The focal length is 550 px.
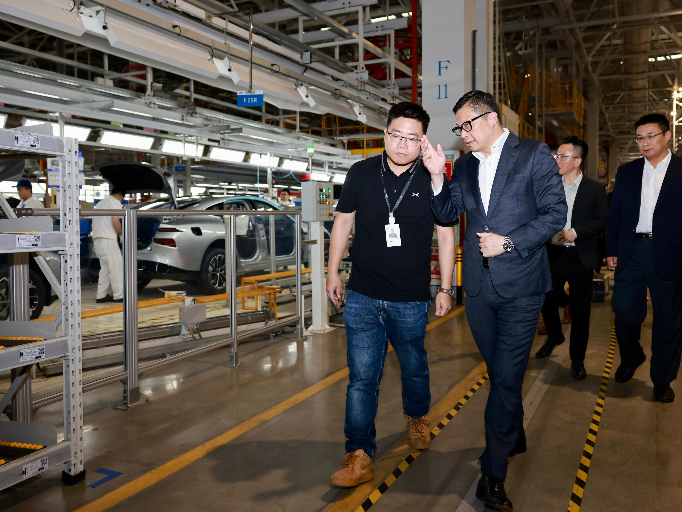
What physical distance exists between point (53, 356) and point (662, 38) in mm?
18248

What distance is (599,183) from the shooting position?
4.31 metres

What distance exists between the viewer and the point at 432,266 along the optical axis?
7619mm

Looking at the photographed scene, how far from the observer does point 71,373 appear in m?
2.63

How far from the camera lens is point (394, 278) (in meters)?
2.57

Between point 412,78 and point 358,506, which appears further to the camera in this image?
point 412,78

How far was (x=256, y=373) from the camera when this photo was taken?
14.6 ft

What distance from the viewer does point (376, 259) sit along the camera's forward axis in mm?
2602

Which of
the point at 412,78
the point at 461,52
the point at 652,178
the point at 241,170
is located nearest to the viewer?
the point at 652,178

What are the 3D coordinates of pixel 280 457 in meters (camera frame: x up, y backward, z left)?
(-1.08, -2.94, 0.33)

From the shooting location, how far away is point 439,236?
8.89 ft

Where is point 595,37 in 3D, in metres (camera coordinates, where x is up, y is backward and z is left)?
(6.33, -15.75, -7.40)

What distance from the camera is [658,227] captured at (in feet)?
11.6

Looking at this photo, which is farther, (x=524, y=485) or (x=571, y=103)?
(x=571, y=103)

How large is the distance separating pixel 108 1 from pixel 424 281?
3.93 metres

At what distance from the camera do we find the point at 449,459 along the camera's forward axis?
2877 millimetres

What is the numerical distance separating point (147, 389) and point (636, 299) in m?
3.58

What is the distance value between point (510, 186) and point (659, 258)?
6.04ft

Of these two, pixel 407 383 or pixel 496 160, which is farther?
pixel 407 383

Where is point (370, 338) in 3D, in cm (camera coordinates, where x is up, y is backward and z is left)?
(-39, -262, -14)

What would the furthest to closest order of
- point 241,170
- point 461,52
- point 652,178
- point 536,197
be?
1. point 241,170
2. point 461,52
3. point 652,178
4. point 536,197

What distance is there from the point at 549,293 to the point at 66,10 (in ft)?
15.4

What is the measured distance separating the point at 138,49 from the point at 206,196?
12.6ft
